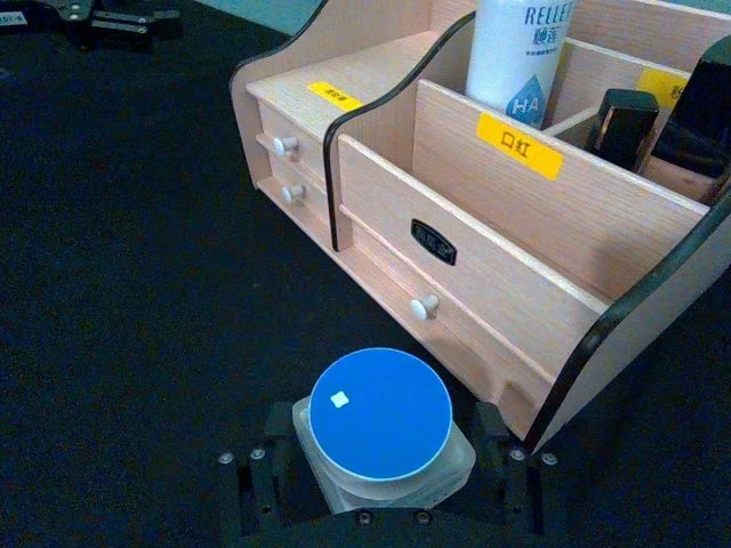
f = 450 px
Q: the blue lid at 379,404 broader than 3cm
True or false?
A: true
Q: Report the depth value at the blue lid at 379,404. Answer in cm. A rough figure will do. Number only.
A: 16
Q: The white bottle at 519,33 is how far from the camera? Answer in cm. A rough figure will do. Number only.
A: 20
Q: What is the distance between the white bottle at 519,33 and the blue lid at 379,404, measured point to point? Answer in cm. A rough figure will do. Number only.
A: 18
